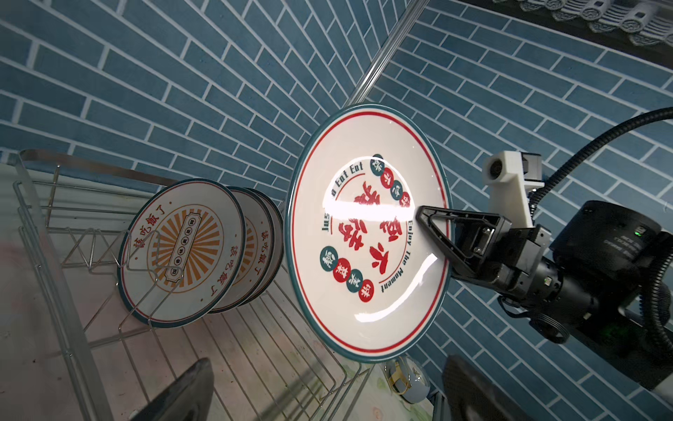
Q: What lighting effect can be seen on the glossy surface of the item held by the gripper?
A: Bright white reflections of light shine on its glossy surface.
Q: Between the point at column 145, row 270 and pixel column 134, row 77, what's the distance? I need it in centimeters.
A: Roughly 32.1 centimetres.
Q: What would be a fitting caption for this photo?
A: A robot gripper holds a decorated plate beside a wire dish rack in front of a blue tiled wall.
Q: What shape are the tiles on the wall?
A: The wall tiles are rectangular.
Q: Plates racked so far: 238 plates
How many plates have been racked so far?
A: 238 plates
Q: Please tell me the depth of the point at column 145, row 270 as seen from the camera. I need it in centimeters.
A: Roughly 30.8 centimetres.
